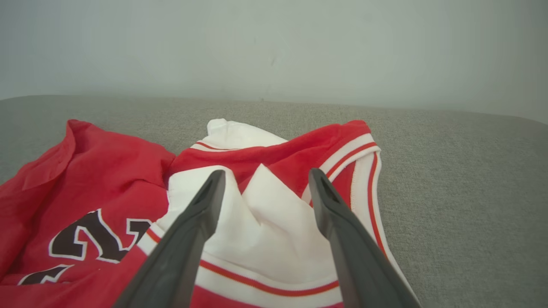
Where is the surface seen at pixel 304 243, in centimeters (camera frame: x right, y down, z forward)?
(1.8, 5.4, 12.6)

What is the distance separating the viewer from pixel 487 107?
386 mm

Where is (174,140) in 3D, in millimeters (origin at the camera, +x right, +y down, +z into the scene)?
(-115, -14, 242)

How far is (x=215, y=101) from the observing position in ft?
1.038

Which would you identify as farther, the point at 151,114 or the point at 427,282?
the point at 151,114

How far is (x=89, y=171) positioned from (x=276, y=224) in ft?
0.604

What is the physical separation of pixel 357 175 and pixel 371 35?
0.284 m

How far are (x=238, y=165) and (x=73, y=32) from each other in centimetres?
50.6

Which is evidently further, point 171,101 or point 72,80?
point 72,80

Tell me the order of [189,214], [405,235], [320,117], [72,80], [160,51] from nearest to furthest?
[189,214]
[405,235]
[320,117]
[160,51]
[72,80]

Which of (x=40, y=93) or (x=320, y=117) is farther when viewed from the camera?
(x=40, y=93)

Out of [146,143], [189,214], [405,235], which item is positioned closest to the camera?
[189,214]

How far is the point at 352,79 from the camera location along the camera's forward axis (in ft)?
1.293

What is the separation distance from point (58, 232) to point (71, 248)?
2.1cm

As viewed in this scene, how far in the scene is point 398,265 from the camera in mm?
146

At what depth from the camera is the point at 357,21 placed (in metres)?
0.324

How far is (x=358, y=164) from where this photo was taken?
0.167 metres

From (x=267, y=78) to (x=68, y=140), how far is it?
0.322 m

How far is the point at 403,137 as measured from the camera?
9.41 inches

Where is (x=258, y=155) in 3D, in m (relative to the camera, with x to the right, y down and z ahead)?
(-0.013, 0.002, 0.181)

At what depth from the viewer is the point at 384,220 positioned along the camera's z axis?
0.169 m

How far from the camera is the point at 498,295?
0.130 m

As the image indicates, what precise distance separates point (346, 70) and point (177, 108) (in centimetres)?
29.9
